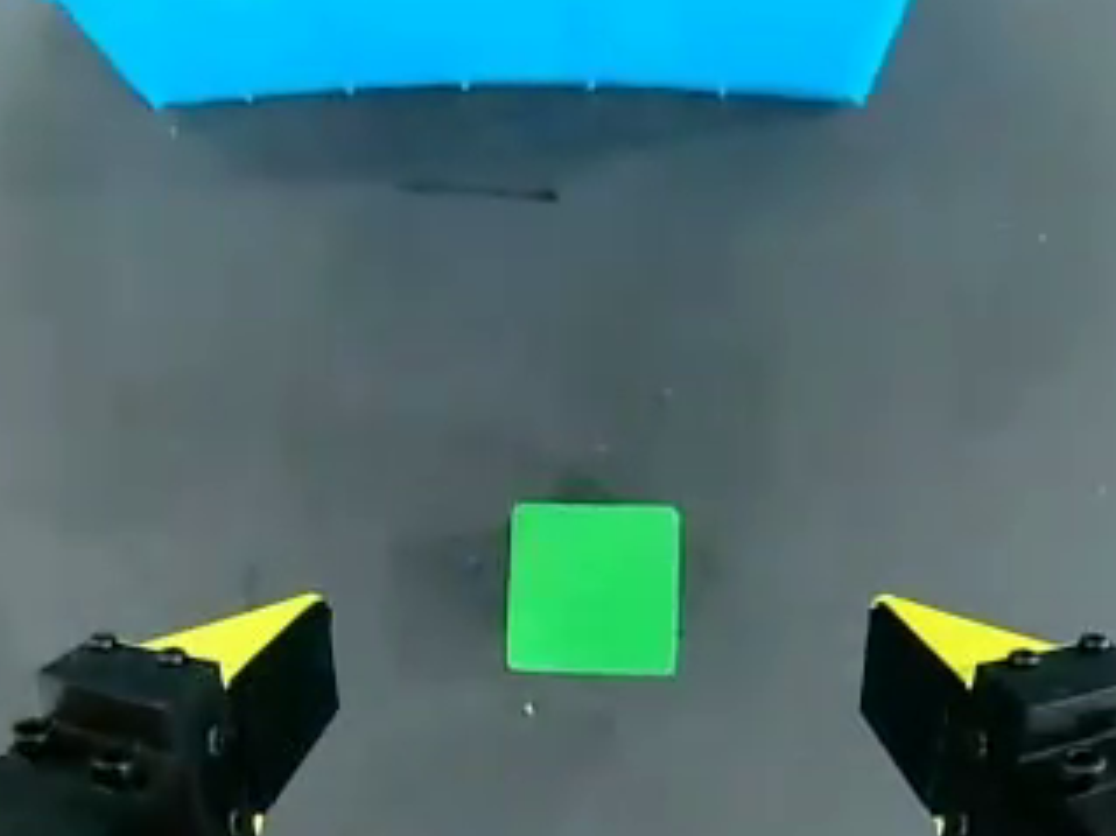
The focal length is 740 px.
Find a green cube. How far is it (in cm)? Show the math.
Pixel: (596, 589)
Edges: (509, 587), (684, 593)
Span in the image = sqrt((684 - 509)^2 + (593 - 587)^2) = 175 px
True span ≈ 2.9 cm
Distance from the camera = focal length * true span / span in the image = 740 * 2.9 / 175 = 12.3 cm
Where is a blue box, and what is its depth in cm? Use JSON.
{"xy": [481, 8], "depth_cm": 15.7}
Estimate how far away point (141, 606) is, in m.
0.14
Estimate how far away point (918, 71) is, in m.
0.19
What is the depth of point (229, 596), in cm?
14.5
